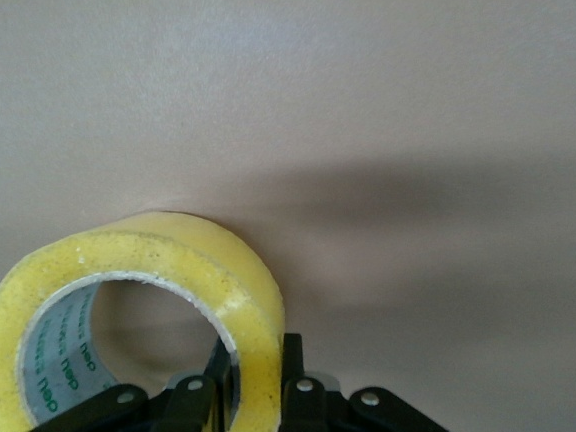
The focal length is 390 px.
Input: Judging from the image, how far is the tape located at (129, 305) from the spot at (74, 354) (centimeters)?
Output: 3.3 cm
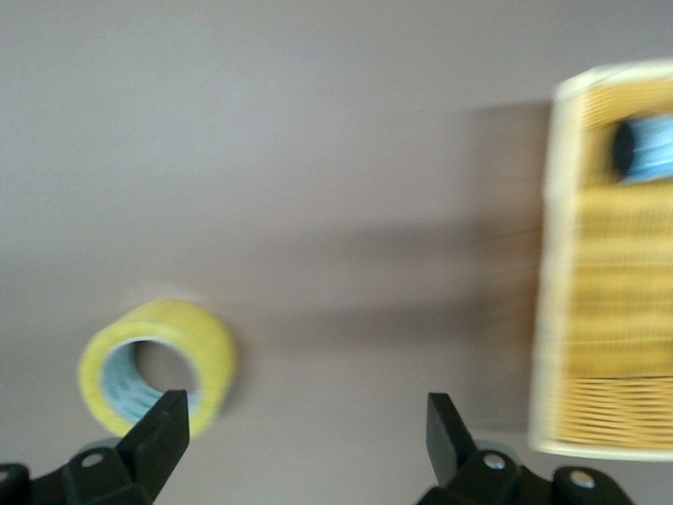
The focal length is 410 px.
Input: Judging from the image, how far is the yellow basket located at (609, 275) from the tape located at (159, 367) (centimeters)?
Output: 39.6 cm
